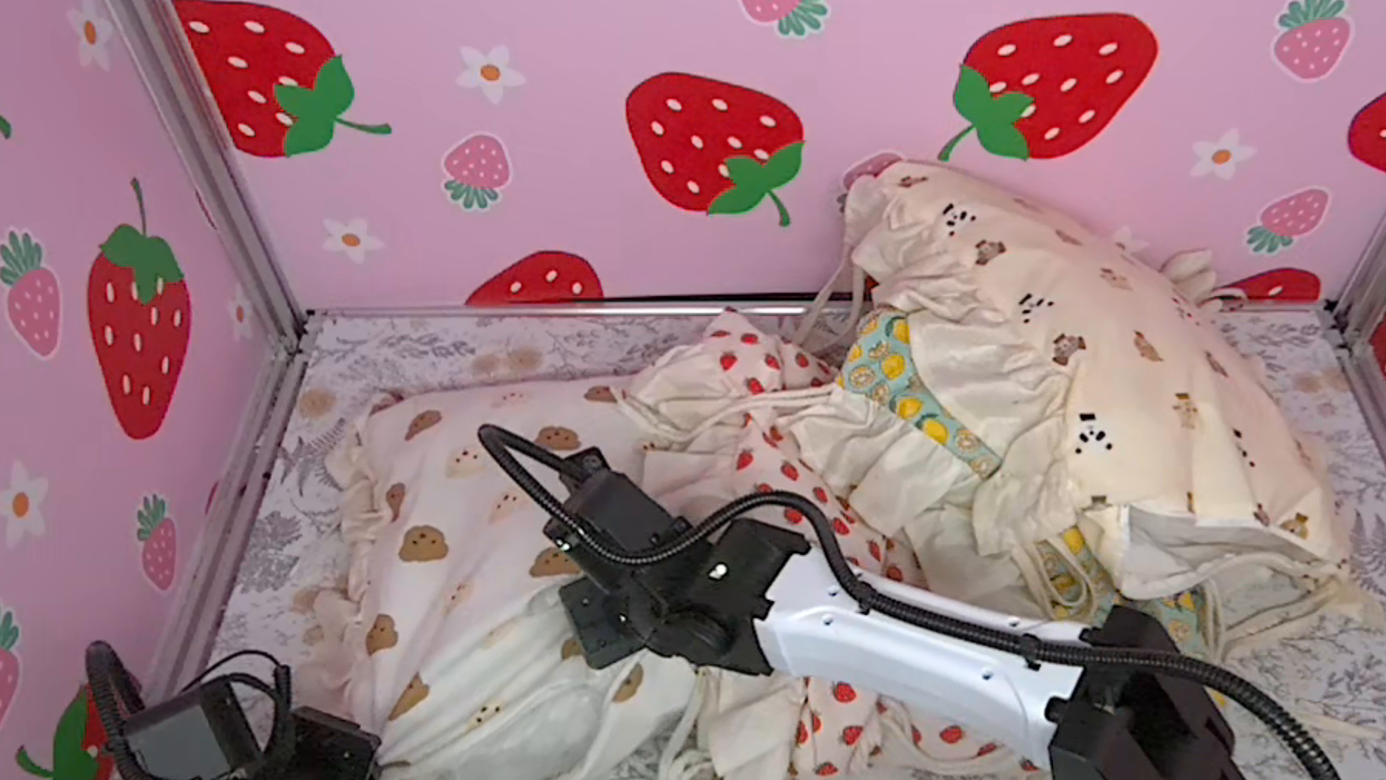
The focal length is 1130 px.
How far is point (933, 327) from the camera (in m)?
0.914
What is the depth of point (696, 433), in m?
0.973
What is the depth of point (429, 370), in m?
1.197
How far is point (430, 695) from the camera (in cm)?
83.5
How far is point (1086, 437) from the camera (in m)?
0.843
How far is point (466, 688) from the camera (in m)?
0.843
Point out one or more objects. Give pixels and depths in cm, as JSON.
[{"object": "beige animal print pillow", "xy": [1126, 404], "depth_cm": 87.2}]
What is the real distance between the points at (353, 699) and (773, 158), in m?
0.648
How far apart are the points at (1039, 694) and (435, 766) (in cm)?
48.3
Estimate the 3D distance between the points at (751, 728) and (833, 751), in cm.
7.1
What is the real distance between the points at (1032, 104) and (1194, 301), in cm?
29.9
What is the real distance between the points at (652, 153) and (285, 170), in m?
0.366
